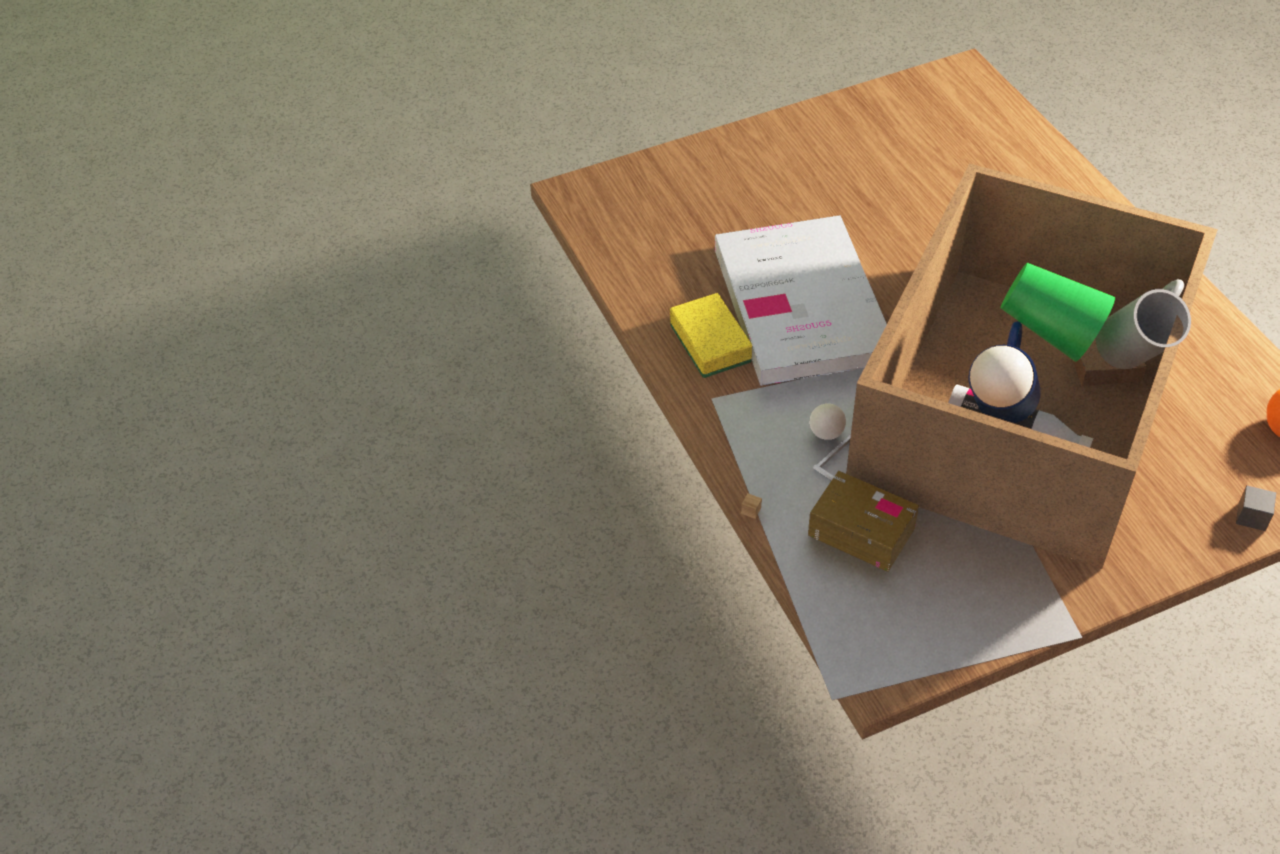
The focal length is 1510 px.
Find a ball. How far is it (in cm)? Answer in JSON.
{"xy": [1001, 376], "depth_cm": 162.9}
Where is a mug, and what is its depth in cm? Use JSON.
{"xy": [1153, 322], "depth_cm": 172.8}
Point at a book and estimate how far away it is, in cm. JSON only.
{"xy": [801, 298], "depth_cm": 191.3}
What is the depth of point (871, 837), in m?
2.12
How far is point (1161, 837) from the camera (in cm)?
210.3
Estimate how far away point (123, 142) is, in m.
3.18
